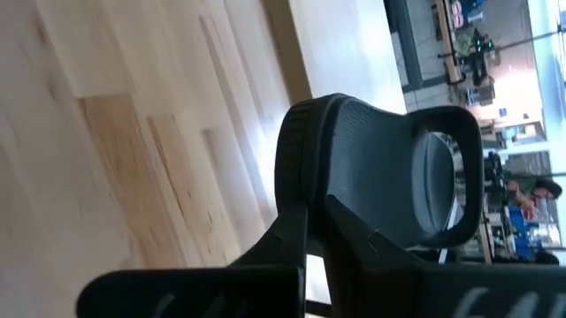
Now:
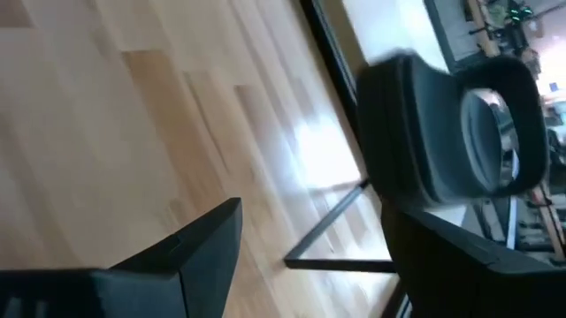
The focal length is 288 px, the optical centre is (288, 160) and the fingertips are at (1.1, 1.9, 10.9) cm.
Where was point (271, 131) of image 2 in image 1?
[236, 176]
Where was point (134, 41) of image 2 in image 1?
[94, 87]
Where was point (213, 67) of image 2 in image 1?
[180, 110]
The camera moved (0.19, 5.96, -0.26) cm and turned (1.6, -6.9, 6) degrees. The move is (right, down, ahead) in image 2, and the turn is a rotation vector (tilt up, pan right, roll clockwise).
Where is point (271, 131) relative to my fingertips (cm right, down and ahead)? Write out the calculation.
In image 1: (236, 176)
Lens distortion: small
Corrected for the turn = (236, 176) rotated by (-1.6, 6.9, -6) degrees = (273, 187)
Parallax in y = 187 - 131 = 56 px
Pixels from centre = 187 - 160 = 27 px
Depth = (focal length * move down - pixels from centre * move ahead) / parallax = (288 * 5.96 - 27 * (-0.26)) / 56 = (1716.48 - (-7.02)) / 56 = 1723.5 / 56 = 30.8 cm
Right of the camera = (x - centre x) * depth / focal length = (271 - 288) * 30.8 / 288 = -1.8 cm
Down from the camera = (y - centre y) * depth / focal length = (131 - 160) * 30.8 / 288 = -3.1 cm
Offset = (right, down, depth) - fingertips = (-1.8, -3.1, 30.8) - (1.1, 1.9, 10.9) = (-2.9, -5.0, 19.9) cm
Would closing now pinch that exact spot? no
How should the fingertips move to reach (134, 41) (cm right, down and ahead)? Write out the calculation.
In image 1: (94, 87)
Lens distortion: small
Corrected for the turn = (94, 87) rotated by (-1.6, 6.9, -6) degrees = (136, 118)
Parallax in y = 118 - 41 = 77 px
Pixels from centre = 118 - 160 = -42 px
Depth = (focal length * move down - pixels from centre * move ahead) / parallax = (288 * 5.96 - (-42) * (-0.26)) / 77 = (1716.48 - 10.92) / 77 = 1705.56 / 77 = 22.2 cm
Right of the camera = (x - centre x) * depth / focal length = (134 - 288) * 22.2 / 288 = -11.9 cm
Down from the camera = (y - centre y) * depth / focal length = (41 - 160) * 22.2 / 288 = -9.2 cm
Offset = (right, down, depth) - fingertips = (-11.9, -9.2, 22.2) - (1.1, 1.9, 10.9) = (-13.0, -11.1, 11.3) cm
Would closing now pinch that exact spot? no
